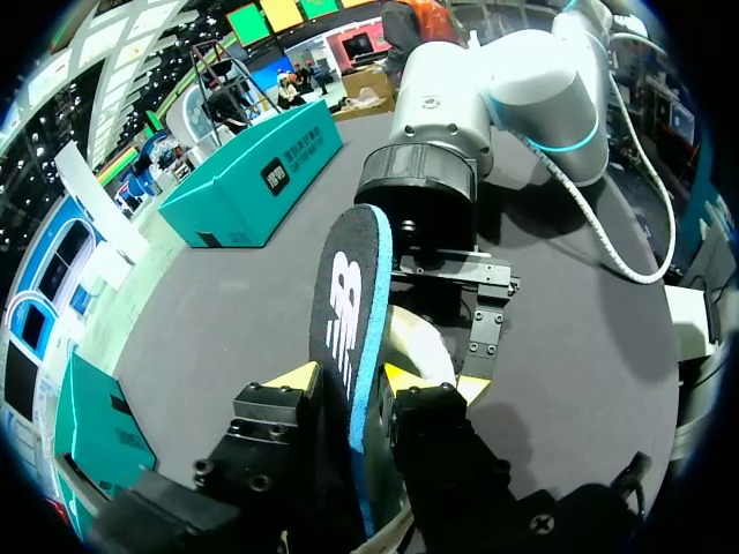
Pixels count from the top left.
Q1. For this image, is the camera closer to the point at (463, 81) or not, when compared with the point at (543, 260)? Answer yes or no.
A1. Yes.

Q2. how far the point at (198, 177) from the point at (380, 260)
Tell me briefly.
A2. Somewhere around 63 cm.

Q3. Farther one, the point at (214, 161) or the point at (253, 361)? Tell me briefly.
A3. The point at (214, 161) is the more distant one.

Q4. What's the range from the camera to the point at (380, 260)? Tell me briefly.
A4. 9 cm or so.

Q5. What distance is the point at (529, 419) from the camera at? Tell me briefly.
A5. Approximately 13 cm.

Q6. How much is the distance from the point at (253, 361) to the point at (463, 81)? Tell me briefly.
A6. 37 cm

Q7. Work out how far the point at (198, 177) is from the camera's viewpoint. Tell me briefly.
A7. That's 49 cm.

Q8. What distance separates the point at (529, 419) from the point at (543, 260)? Tell me briefly.
A8. Around 17 cm.

